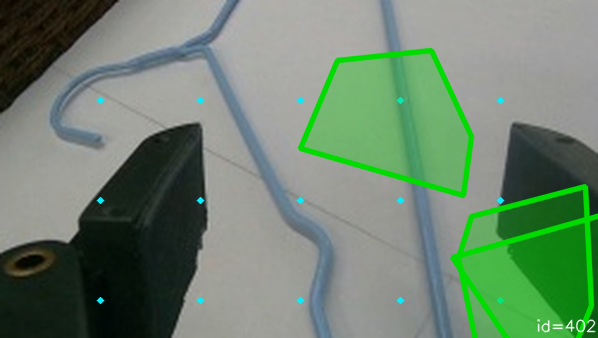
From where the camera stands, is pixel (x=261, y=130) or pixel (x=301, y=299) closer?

pixel (x=301, y=299)

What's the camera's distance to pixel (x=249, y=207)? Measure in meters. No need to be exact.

0.21 m

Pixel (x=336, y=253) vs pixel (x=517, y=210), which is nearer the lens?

pixel (x=517, y=210)

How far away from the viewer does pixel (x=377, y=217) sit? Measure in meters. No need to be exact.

0.18 m

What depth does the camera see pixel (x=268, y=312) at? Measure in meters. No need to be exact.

0.18 m

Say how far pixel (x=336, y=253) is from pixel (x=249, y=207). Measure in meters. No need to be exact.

0.04 m

